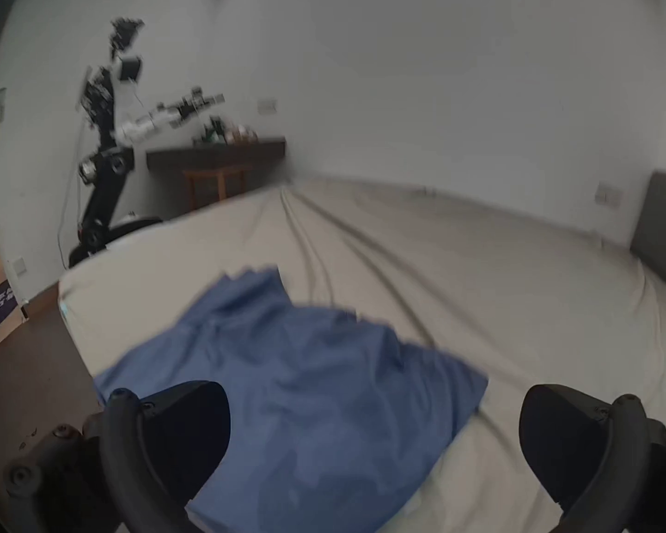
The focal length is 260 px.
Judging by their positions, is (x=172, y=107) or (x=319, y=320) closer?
(x=319, y=320)

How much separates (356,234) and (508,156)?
0.985 m

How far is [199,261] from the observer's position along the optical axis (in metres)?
0.605

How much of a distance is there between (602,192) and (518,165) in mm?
521

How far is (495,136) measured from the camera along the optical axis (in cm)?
105.1

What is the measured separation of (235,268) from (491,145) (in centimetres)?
129.8

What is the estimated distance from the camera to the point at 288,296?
0.493 meters

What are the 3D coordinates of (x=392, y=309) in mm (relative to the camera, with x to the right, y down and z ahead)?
(107, 79, 466)

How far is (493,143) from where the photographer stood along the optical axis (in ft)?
3.509

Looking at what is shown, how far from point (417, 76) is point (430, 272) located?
1.182 meters

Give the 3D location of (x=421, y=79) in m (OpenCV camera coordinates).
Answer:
(0.433, -1.009, 1.115)

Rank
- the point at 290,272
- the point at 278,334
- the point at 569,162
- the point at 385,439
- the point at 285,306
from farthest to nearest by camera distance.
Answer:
the point at 569,162 > the point at 290,272 > the point at 285,306 > the point at 278,334 > the point at 385,439

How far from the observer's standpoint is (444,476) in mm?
205

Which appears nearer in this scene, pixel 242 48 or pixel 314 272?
pixel 314 272

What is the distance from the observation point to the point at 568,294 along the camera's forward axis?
1.609 feet

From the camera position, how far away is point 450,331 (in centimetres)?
40.7

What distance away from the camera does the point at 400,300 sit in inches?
19.28

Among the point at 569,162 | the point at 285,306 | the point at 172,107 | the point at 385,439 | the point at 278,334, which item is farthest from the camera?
the point at 172,107

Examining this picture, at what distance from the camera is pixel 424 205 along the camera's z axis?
1.091m

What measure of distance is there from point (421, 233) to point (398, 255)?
0.632 feet

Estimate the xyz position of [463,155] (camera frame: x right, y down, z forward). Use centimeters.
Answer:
(67.1, -59.3, 118.0)

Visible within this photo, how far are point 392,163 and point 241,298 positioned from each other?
1251mm

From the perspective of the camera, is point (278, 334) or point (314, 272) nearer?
point (278, 334)
